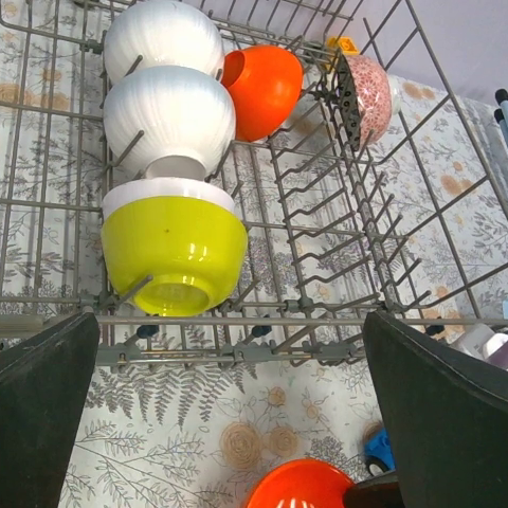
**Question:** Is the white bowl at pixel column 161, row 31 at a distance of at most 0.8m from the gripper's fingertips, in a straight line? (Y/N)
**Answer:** Y

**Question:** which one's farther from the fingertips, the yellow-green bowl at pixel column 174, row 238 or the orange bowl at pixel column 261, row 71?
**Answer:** the orange bowl

